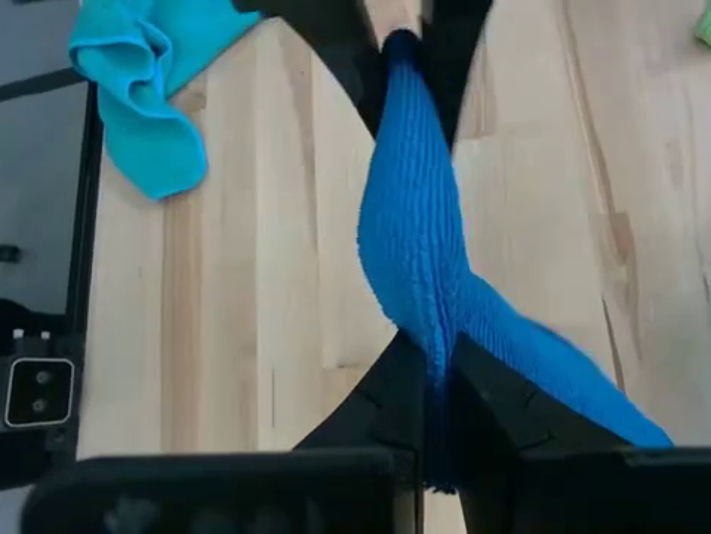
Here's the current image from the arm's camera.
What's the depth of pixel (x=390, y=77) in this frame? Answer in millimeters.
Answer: 139 millimeters, roughly.
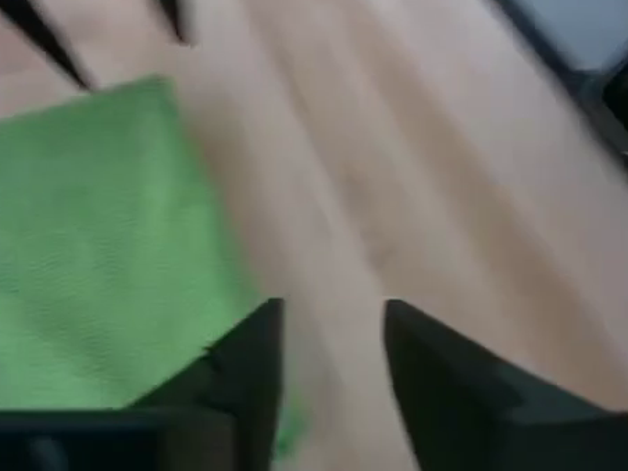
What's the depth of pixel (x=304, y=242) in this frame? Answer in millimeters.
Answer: 181 millimeters, roughly.
